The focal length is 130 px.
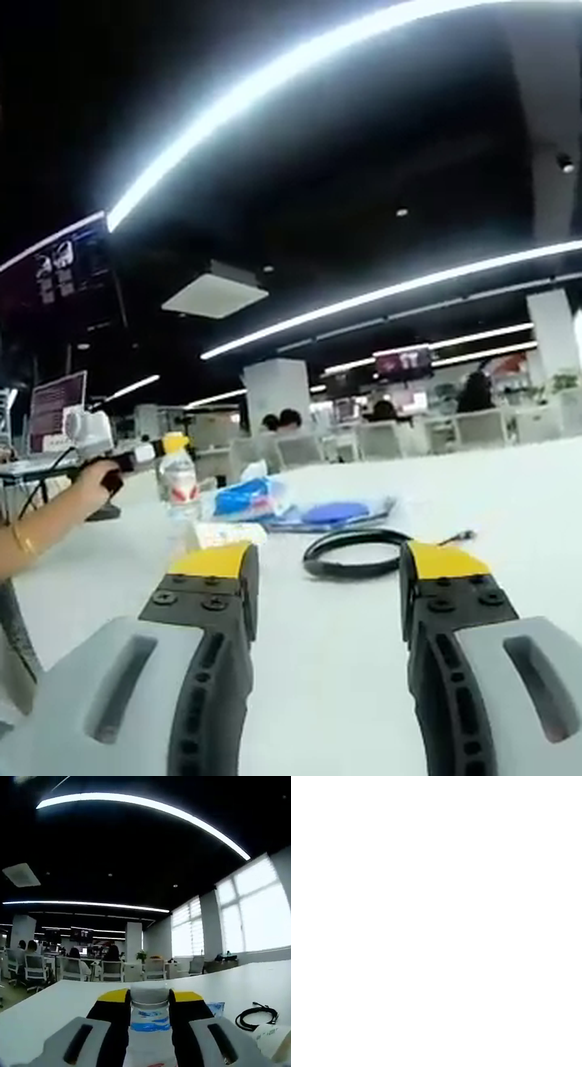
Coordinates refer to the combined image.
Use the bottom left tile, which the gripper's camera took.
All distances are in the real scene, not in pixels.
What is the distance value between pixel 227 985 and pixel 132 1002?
0.763 m

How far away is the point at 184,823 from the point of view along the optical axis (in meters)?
1.862

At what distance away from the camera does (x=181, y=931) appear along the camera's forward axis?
474.9 centimetres

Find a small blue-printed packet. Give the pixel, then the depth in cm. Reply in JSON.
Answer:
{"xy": [215, 1008], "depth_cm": 29.4}

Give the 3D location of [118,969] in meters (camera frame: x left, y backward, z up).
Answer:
(0.582, -2.598, -1.032)

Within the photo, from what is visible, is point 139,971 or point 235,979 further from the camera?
point 139,971

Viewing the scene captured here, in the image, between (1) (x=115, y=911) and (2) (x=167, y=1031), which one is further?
(1) (x=115, y=911)

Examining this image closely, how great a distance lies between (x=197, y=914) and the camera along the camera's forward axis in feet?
13.194

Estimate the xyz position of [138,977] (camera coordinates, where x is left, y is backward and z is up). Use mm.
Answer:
(179, -2839, -1325)

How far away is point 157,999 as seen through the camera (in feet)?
0.277

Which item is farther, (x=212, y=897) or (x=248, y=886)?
(x=212, y=897)

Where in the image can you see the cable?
[256, 1016]

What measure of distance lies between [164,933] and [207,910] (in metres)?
2.547

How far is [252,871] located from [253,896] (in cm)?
63.7

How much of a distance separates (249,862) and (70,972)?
471.1 cm

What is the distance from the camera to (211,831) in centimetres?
155.5

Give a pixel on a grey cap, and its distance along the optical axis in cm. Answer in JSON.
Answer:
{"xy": [149, 995], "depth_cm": 8.6}

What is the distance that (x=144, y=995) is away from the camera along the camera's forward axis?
3.40 inches

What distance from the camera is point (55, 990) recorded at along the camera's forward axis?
47.0cm

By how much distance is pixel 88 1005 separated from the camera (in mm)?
378
